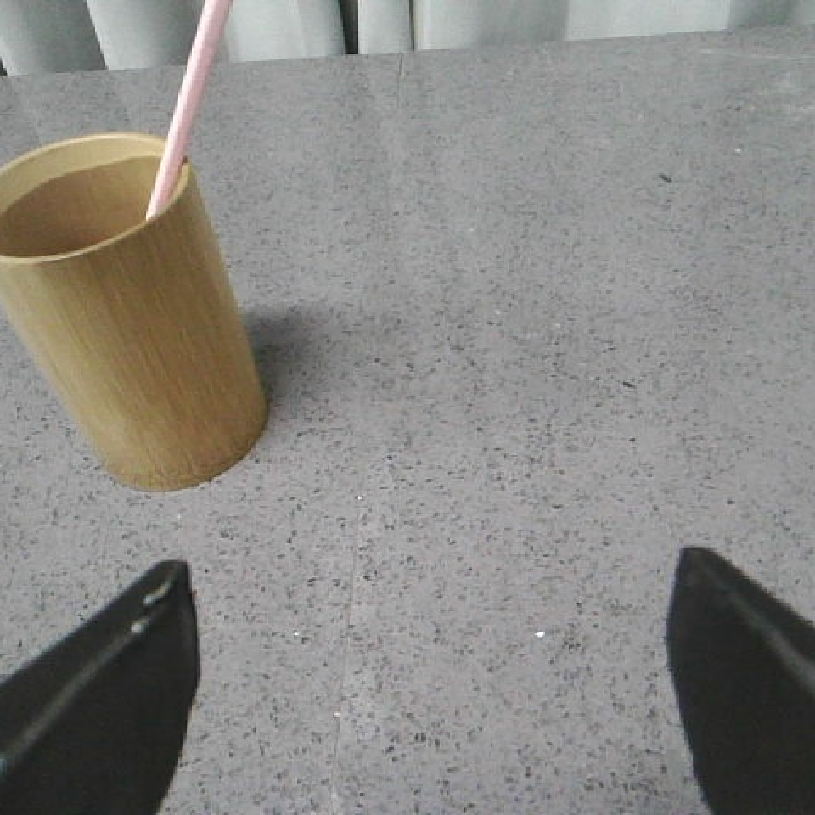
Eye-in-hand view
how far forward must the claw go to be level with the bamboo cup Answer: 182mm from the fingertips.
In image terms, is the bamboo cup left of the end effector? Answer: yes
